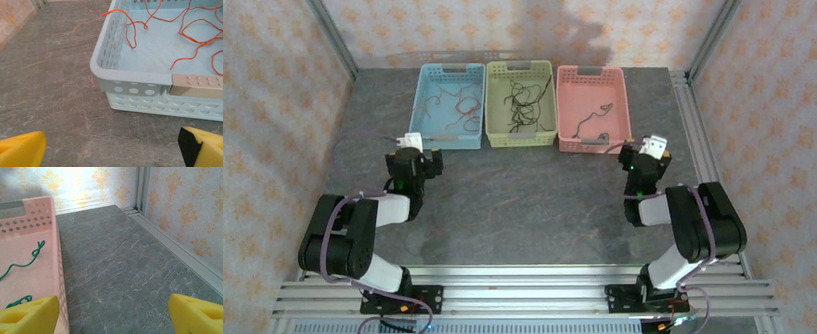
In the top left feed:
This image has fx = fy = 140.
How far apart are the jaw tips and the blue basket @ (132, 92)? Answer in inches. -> 1.9 inches
